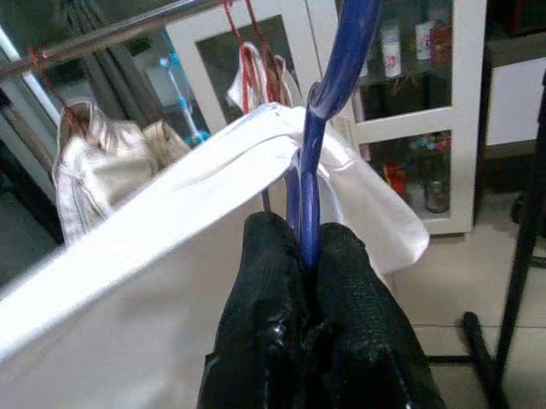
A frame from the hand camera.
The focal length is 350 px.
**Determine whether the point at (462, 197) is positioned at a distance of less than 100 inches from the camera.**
Yes.

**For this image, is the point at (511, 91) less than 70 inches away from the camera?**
Yes.

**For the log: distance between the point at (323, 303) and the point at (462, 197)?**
44.3 inches.

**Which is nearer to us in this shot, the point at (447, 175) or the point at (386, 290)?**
The point at (386, 290).

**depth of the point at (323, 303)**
2.6 inches.

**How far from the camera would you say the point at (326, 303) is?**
2.6 inches.

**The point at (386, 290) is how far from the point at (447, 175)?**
43.0 inches.

